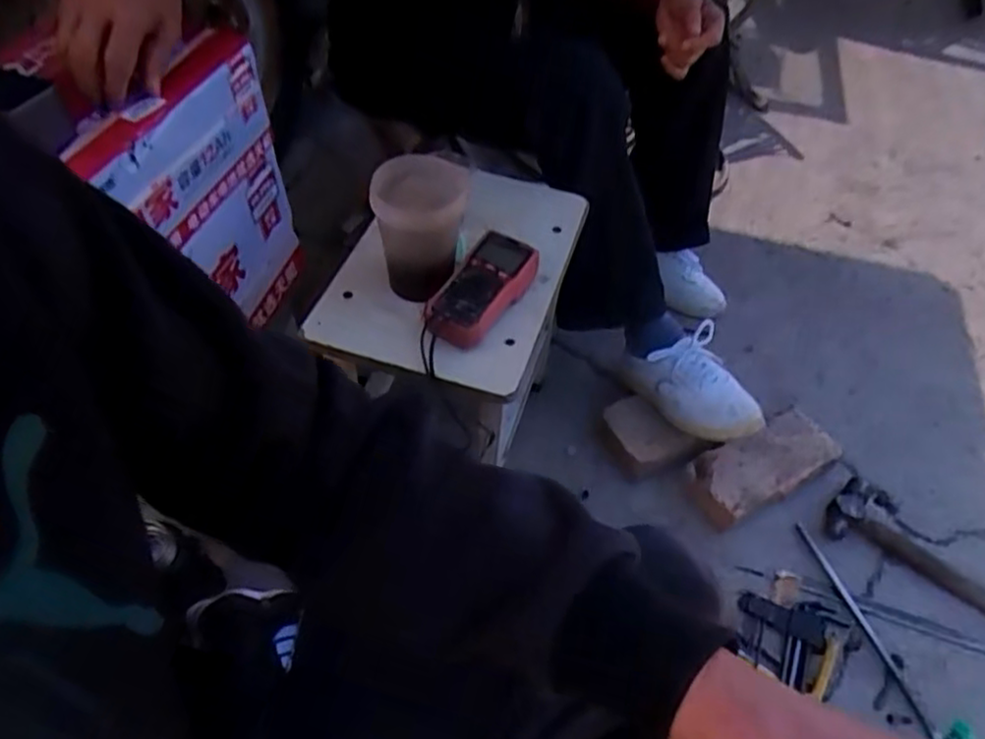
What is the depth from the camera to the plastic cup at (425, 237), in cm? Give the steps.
Edge pixels: (421, 154), (421, 303)
Actual span across the view ≈ 15.6 cm
Span in the image = 303 − 154 = 149 px
Focal length ≈ 690 px
Depth = focal length × actual span / span in the image = 690 × 15.6 / 149 = 72.2 cm
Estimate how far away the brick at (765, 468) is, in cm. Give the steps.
Edge pixels: (698, 505), (827, 432)
Actual span across the view ≈ 22.2 cm
Span in the image = √((827 − 698)² + (505 − 432)²) = 148 px
Depth = focal length × actual span / span in the image = 690 × 22.2 / 148 = 103.5 cm
